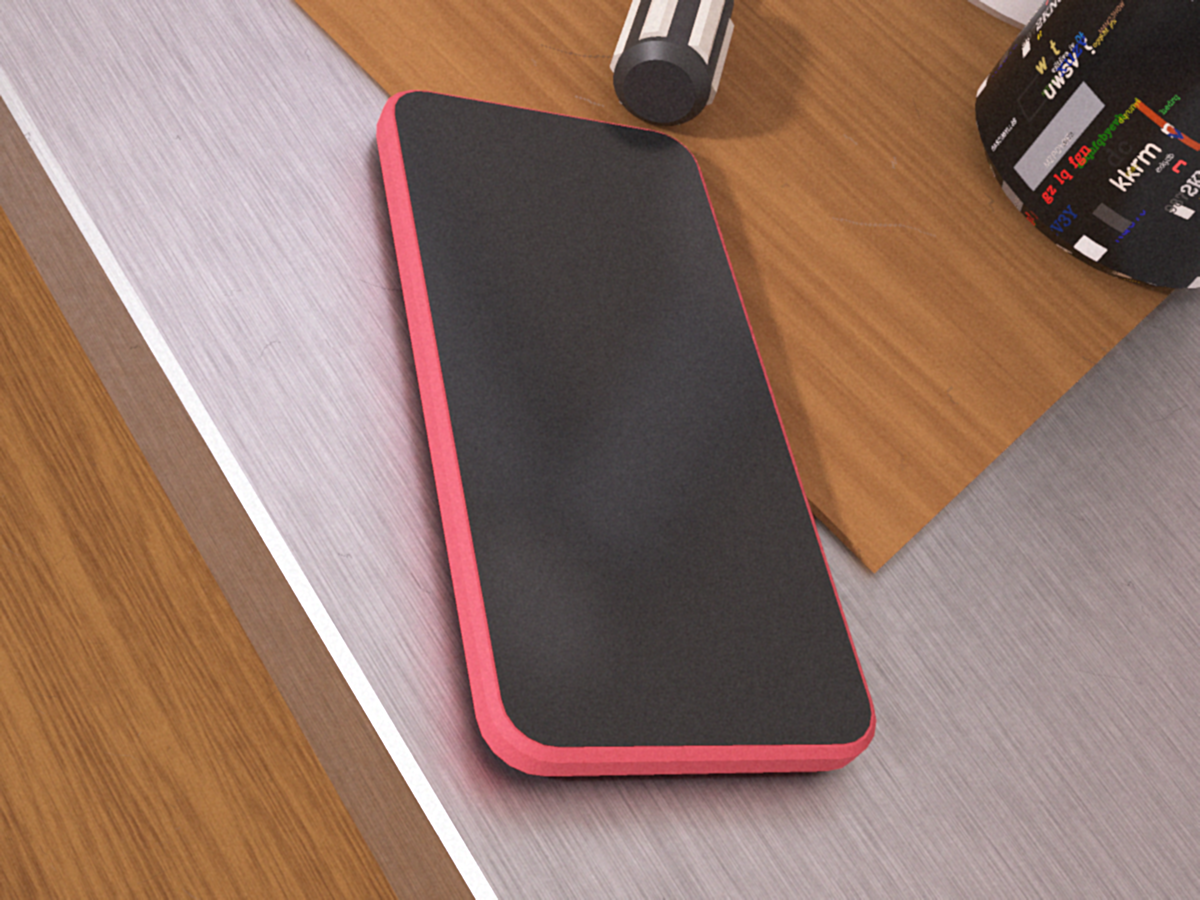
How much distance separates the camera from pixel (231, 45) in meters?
0.34 meters

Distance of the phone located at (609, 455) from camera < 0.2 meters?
nope

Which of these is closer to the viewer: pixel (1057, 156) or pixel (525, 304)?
pixel (525, 304)

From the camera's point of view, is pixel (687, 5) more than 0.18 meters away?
yep

